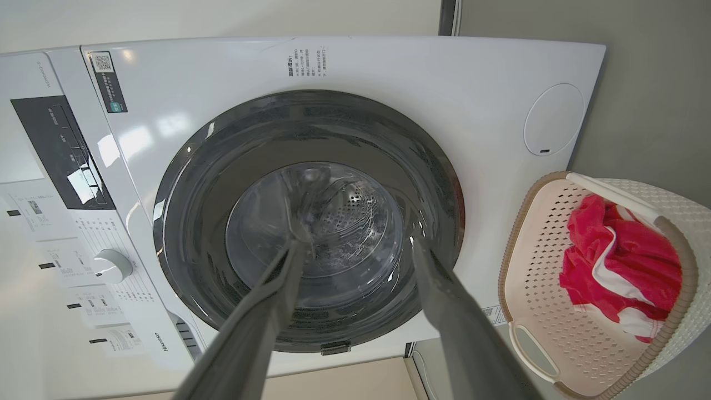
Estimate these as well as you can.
Judge whether the point at (104,257) lies more than 1 metre away from the camera. Answer yes or no.
=> No.
the camera and the point at (640,133) more than 0.2 metres apart? Answer yes or no.
=> Yes.
Need depth of the point at (300,86) from the camera. (Unit: m) Tell me briefly.
=> I'd estimate 0.367 metres.
